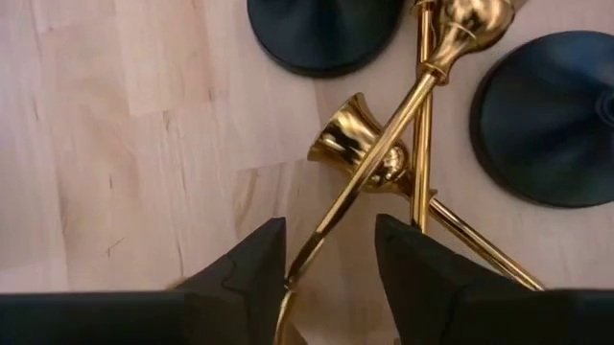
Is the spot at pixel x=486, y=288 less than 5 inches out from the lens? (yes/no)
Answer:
Yes.
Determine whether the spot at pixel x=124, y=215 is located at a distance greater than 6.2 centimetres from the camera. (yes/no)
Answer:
Yes.
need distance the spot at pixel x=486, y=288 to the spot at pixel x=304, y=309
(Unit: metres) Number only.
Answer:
0.096
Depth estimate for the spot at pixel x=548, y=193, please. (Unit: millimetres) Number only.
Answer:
120
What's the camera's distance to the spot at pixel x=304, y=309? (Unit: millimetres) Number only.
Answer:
139
